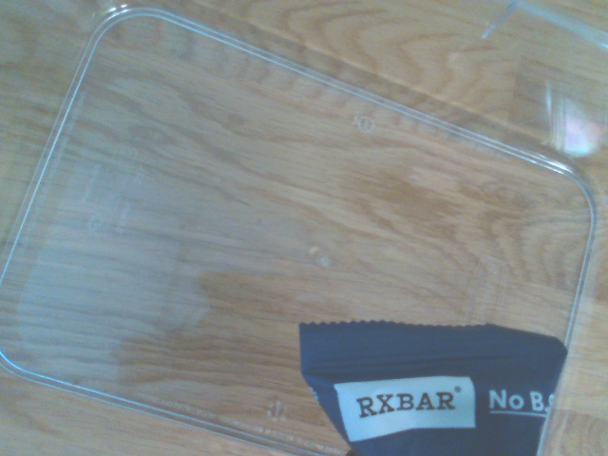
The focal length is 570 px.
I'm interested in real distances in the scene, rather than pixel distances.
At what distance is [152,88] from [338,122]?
0.077m

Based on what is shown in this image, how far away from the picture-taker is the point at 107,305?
0.218 metres

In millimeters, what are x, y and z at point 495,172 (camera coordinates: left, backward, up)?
(-84, -256, 22)

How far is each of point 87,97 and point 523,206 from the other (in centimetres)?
18.9

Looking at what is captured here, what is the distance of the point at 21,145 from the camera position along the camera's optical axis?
0.220 metres

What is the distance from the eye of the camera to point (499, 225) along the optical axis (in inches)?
9.97

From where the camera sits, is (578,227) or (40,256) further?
(578,227)

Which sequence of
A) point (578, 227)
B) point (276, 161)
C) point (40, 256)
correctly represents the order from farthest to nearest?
point (578, 227) → point (276, 161) → point (40, 256)

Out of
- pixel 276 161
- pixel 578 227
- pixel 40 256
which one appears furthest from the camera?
pixel 578 227

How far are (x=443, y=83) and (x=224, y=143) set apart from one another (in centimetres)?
10.1

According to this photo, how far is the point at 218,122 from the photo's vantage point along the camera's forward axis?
0.236m

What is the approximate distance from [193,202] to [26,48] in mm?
87

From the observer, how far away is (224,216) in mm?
231

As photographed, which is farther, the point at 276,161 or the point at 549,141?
the point at 549,141

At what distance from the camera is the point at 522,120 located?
0.859ft

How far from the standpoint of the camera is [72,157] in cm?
22.3

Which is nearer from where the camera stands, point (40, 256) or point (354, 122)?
point (40, 256)

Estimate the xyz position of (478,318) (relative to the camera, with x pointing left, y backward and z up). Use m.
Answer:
(-0.073, -0.246, -0.041)

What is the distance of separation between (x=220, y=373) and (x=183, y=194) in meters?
0.072

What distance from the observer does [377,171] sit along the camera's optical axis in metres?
0.246

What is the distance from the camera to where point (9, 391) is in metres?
0.209

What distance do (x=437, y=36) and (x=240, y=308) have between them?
0.485 ft

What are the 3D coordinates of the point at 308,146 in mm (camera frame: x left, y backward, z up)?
(-1, -241, 32)
